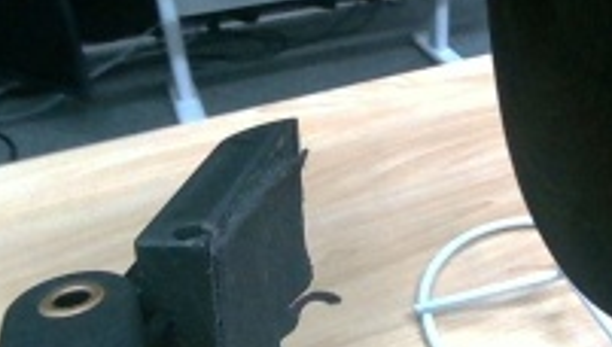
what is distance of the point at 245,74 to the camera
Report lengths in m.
around 1.872 m
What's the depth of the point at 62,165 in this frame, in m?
around 0.479 m
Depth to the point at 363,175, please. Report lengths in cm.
around 43.7 cm
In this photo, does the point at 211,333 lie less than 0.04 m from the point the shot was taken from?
no
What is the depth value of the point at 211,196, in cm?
around 8.5 cm
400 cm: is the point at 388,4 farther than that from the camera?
no
